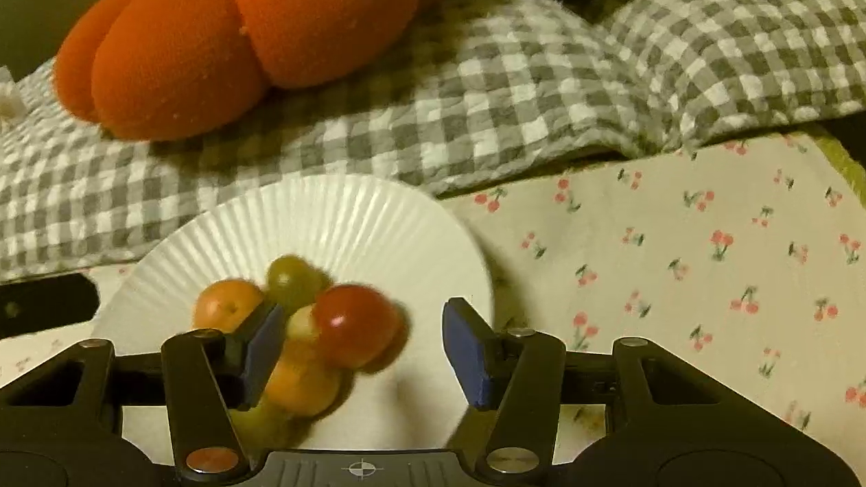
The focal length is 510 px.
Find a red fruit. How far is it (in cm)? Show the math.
Pixel: (353, 324)
Endpoints: (321, 295), (384, 353)
Size in pixels = sqrt((384 - 321)^2 + (353 - 295)^2) = 86 px
Actual size ≈ 3.7 cm
Depth = focal length * actual size / size in pixels = 510 * 3.7 / 86 = 21.9 cm
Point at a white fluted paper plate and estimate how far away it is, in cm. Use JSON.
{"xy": [364, 215], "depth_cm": 27.6}
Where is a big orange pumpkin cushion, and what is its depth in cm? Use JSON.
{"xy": [254, 16], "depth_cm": 29.6}
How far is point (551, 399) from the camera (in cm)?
7.1
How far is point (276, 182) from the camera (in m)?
0.326
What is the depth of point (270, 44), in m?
0.299
